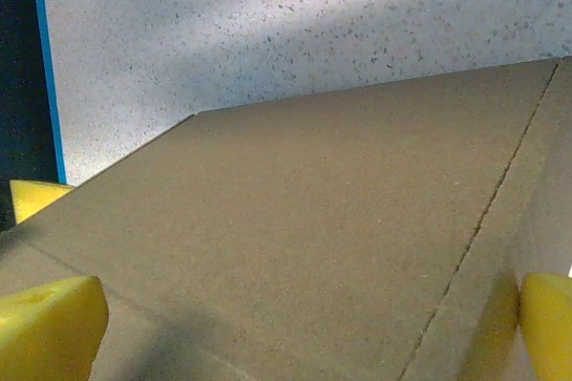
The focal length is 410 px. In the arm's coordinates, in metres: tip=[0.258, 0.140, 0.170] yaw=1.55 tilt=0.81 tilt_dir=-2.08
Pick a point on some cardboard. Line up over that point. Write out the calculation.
Cardboard: at (344, 239)
Spot straight below the gripper: (308, 296)
Gap right in the image ~ -0.005 m (measured parallel to the ground, though from here the point appears right of the landing spot)
Gap up in the image ~ 0.007 m
Image right, in the arm's axes = (cos(yaw), sin(yaw)) = (cos(1.55), sin(1.55)) = (0.021, 1.000)
Image up, in the arm's axes = (-sin(yaw), cos(yaw)) = (-1.000, 0.021)
Move = gap right * image right + gap up * image up = -0.005 * (0.021, 1.000) + 0.007 * (-1.000, 0.021) = (-0.007, -0.005) m
Target = tip + move = (0.258, 0.140) + (-0.007, -0.005) = (0.251, 0.135) m
Length of the move = sqrt((-0.007)**2 + (-0.005)**2) = 0.009 m
Lined up already (within 0.02 m)? 0.009 < 0.02, so yes
